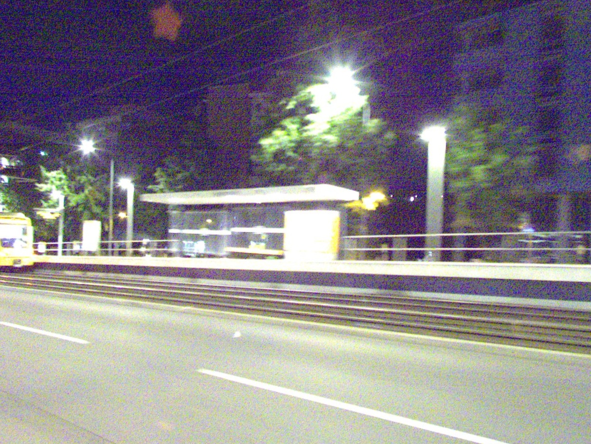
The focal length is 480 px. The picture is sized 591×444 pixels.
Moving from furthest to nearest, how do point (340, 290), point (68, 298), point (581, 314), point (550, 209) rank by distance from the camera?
1. point (550, 209)
2. point (340, 290)
3. point (68, 298)
4. point (581, 314)

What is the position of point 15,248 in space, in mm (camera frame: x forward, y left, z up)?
(27668, 17214, -1576)

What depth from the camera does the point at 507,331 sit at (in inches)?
346

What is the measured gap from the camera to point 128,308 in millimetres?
11077

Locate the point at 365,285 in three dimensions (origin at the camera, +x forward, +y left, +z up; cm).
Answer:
(1607, -229, -208)

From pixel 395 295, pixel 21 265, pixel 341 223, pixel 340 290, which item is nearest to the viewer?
pixel 395 295

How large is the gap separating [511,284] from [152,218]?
4727cm

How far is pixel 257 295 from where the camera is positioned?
15.0 metres

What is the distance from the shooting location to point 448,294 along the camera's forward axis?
1449 cm

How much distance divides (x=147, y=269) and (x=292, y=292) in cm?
924

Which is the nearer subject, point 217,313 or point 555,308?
point 217,313

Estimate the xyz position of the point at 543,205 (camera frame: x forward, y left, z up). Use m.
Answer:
(43.35, -21.25, 1.31)

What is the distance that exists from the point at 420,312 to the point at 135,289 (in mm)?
11336

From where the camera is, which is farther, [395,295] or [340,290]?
[340,290]

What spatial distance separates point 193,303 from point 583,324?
8408 mm

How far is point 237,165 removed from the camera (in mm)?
62577

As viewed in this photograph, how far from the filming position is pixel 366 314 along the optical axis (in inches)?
413

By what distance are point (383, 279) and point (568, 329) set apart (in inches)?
296

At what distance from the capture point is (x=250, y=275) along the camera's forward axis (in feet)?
62.6

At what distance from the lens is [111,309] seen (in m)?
11.0

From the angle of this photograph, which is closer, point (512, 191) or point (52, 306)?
point (52, 306)

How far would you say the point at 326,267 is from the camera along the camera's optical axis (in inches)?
636

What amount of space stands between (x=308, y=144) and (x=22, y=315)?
25.8m
